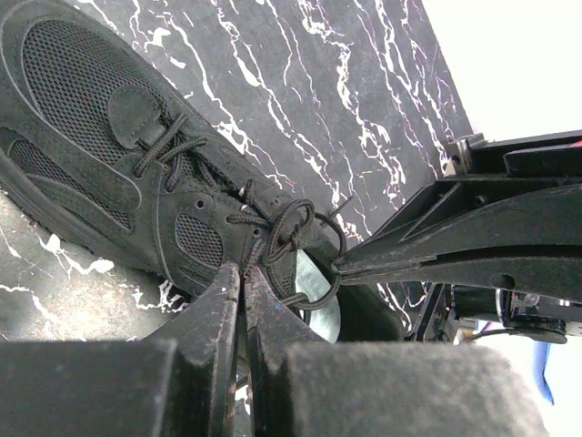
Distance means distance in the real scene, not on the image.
**Please give distance of pixel [523, 133] from pixel [219, 103].**
approximately 0.553 metres

**Pixel [219, 103] or pixel [403, 157], which one's closer?**
pixel [219, 103]

**How far off is pixel [523, 133] from whoever took this picture?**
approximately 0.654 metres

**How far back from the lens is pixel [151, 199]?**
approximately 0.173 metres

**Let me check the distance from pixel [151, 199] to pixel [403, 157].**
approximately 0.368 metres

